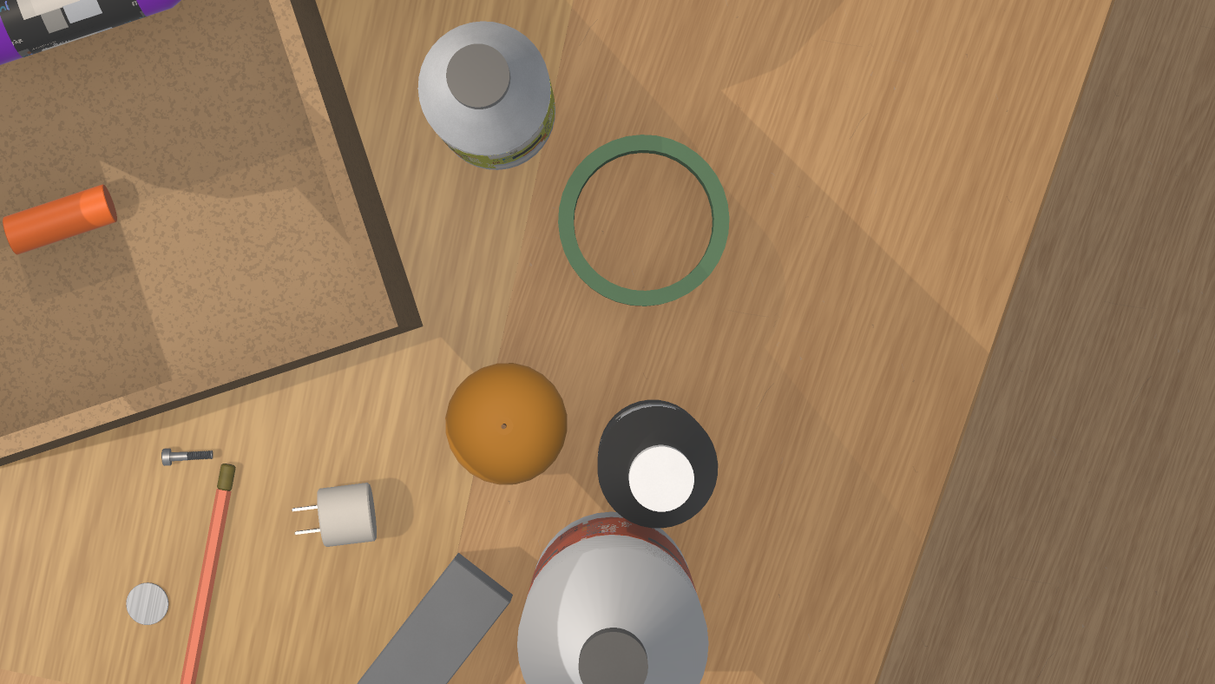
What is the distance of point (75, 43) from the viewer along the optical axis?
1.409 m

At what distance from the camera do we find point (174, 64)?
4.624 feet

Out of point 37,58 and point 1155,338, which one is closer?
point 37,58

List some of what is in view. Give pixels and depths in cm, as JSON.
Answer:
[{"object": "bottle", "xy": [488, 95], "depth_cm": 121.5}, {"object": "cylinder", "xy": [59, 219], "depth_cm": 138.8}]

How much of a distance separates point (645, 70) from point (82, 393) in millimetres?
356

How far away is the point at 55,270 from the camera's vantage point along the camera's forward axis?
141.0 cm

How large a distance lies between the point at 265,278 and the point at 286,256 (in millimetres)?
17

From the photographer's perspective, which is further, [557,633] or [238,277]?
[238,277]

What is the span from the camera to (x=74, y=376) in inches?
55.54

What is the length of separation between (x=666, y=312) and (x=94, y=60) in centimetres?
34.2

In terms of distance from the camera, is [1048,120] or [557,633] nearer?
[557,633]

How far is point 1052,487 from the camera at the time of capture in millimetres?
2181

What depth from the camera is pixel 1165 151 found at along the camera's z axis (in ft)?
7.150

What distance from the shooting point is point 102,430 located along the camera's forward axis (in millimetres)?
1362

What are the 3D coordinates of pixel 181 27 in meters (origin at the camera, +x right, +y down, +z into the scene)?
(-0.233, -0.172, 1.409)

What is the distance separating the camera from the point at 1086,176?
2.179 metres

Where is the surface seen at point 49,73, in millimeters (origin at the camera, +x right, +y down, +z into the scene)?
(-306, -147, 1410)

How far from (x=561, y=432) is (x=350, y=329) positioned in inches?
6.73
